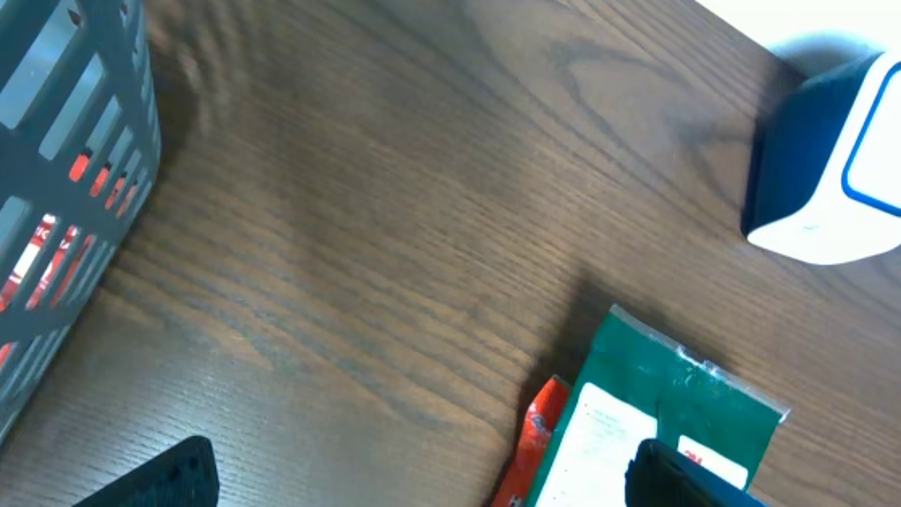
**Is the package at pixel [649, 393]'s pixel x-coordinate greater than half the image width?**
Yes

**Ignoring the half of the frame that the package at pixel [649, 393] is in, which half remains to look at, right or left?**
Left

